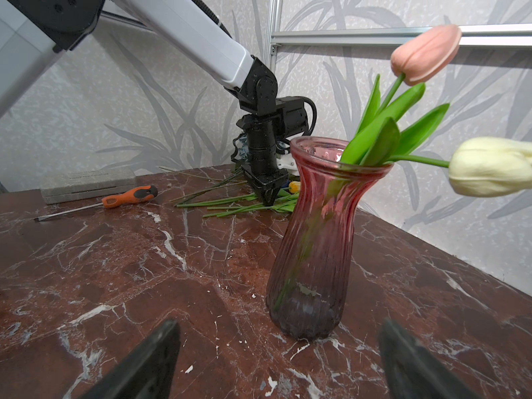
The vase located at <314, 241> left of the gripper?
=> Nope.
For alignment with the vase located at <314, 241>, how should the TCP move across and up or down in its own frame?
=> Right 1.6 in / down 1.9 in.
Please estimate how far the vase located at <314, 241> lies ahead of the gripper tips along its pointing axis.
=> 4.9 in.
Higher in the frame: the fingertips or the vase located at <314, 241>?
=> The vase located at <314, 241>.
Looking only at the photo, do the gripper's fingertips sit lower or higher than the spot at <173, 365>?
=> Higher.
